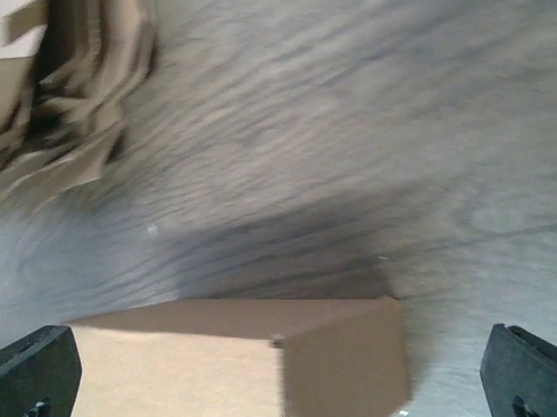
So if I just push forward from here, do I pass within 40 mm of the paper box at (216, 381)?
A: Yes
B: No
B: No
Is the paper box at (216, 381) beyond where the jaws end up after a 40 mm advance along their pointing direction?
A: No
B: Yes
B: Yes
